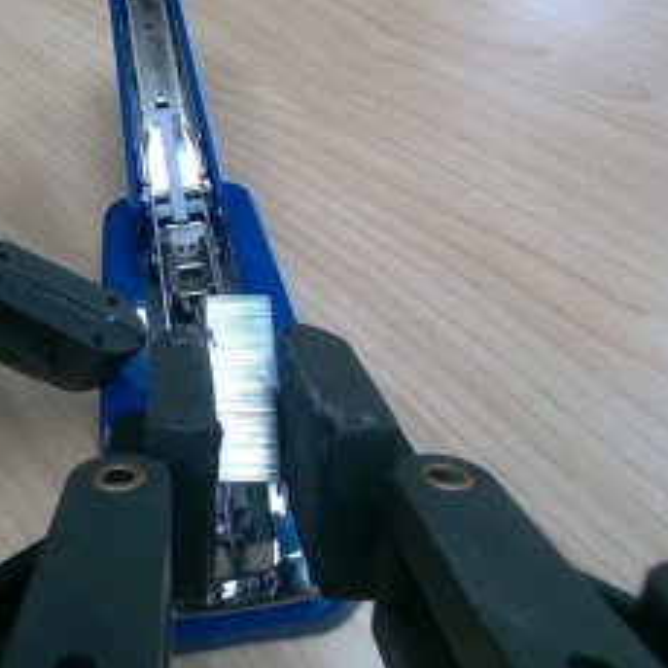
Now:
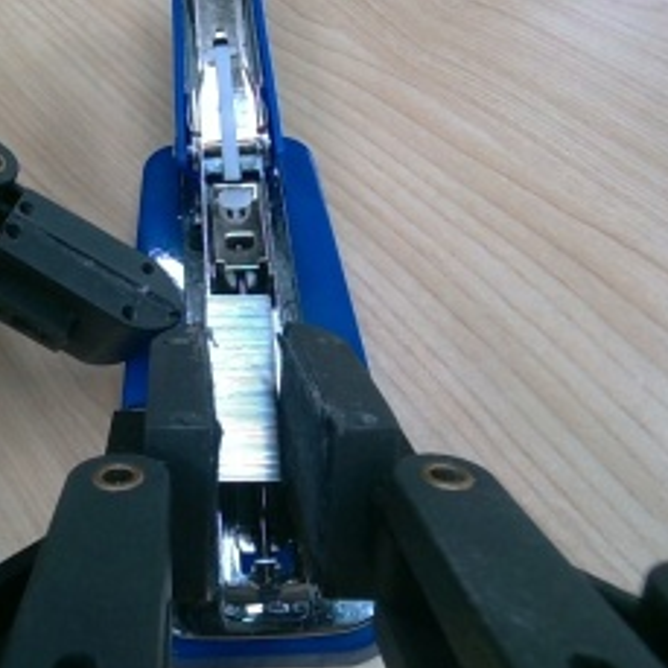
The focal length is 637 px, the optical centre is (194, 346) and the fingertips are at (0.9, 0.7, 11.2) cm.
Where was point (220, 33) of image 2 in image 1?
[161, 98]
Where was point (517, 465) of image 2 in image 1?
[453, 446]
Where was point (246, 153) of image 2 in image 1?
[191, 197]
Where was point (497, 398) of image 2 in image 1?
[430, 390]
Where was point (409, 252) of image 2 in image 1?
[344, 272]
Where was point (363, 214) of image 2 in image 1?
[301, 243]
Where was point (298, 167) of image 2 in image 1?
[239, 206]
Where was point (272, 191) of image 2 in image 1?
[217, 228]
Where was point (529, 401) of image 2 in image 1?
[458, 390]
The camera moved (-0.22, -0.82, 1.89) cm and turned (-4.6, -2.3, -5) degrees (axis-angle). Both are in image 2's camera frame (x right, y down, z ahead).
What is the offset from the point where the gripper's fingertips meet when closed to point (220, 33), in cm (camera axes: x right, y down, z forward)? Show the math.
Match in image 1: (161, 98)
Lens distortion: small
With the camera's turn undone = (161, 98) rotated by (4.6, 2.3, 5) degrees = (211, 36)
Shift in x = 211 - 220 = -9 px, too small to triangulate
Depth by eye ≈ 17.1 cm
Right of the camera = (x - centre x) × depth / focal length = (220 - 194) × 17.1 / 637 = 0.7 cm
Down from the camera = (y - centre y) × depth / focal length = (33 - 346) × 17.1 / 637 = -8.4 cm
Offset = (right, down, depth) - fingertips = (0.7, -8.4, 17.1) - (0.9, 0.7, 11.2) = (-0.2, -9.1, 5.9) cm
Between the fingers? no
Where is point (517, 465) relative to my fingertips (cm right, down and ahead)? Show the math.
Match in image 1: (453, 446)
Lens distortion: small
With the camera's turn undone = (453, 446) rotated by (4.6, 2.3, 5) degrees = (473, 419)
Shift in y = 419 - 465 = -46 px
Pixels from centre = 419 - 346 = 73 px
Depth = (focal length × move down - pixels from centre × move ahead) / shift = (637 × (-0.82) - 73 × 1.89) / (-46) = (-522.34 - 137.97) / (-46) = -660.31 / (-46) = 14.4 cm
Right of the camera = (x - centre x) × depth / focal length = (517 - 194) × 14.4 / 637 = 7.3 cm
Down from the camera = (y - centre y) × depth / focal length = (465 - 346) × 14.4 / 637 = 2.7 cm
Offset = (right, down, depth) - fingertips = (7.3, 2.7, 14.4) - (0.9, 0.7, 11.2) = (6.4, 2.0, 3.2) cm
Between the fingers? no
